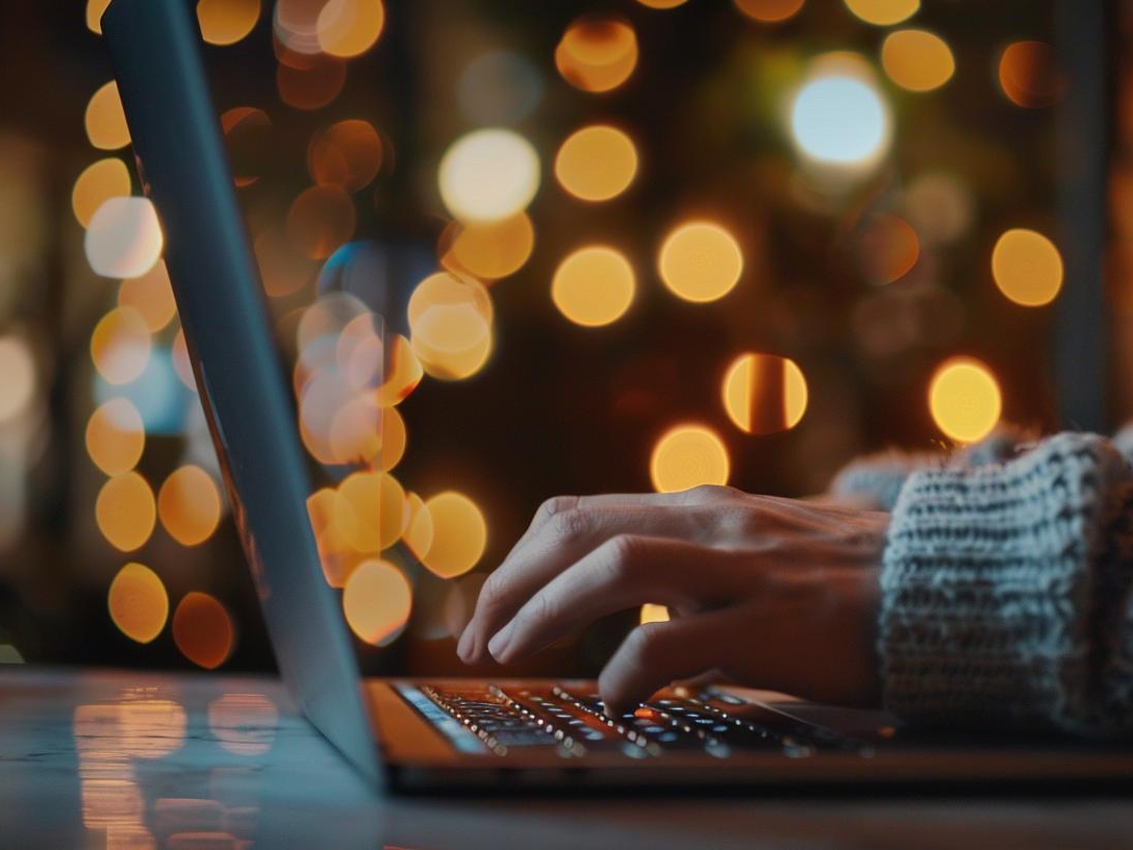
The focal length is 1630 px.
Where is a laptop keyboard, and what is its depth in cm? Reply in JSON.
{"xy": [631, 727], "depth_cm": 50.1}
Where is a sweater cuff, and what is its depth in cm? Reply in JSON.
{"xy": [993, 583], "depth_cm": 49.6}
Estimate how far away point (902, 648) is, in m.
0.510
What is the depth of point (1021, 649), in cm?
48.7
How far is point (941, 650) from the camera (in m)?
0.503
